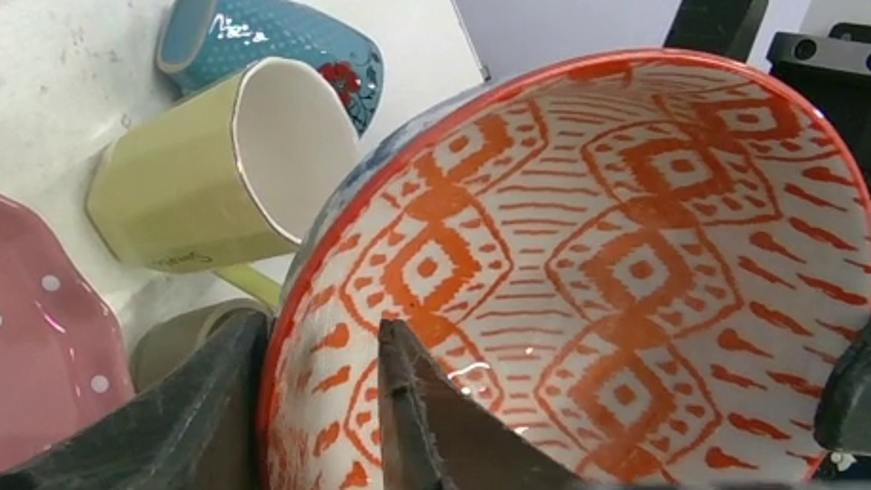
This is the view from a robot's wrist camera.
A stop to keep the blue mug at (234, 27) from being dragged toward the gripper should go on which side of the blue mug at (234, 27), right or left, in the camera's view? Right
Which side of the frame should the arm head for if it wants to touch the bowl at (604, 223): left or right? Right
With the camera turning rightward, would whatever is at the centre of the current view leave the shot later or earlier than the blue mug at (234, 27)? Later
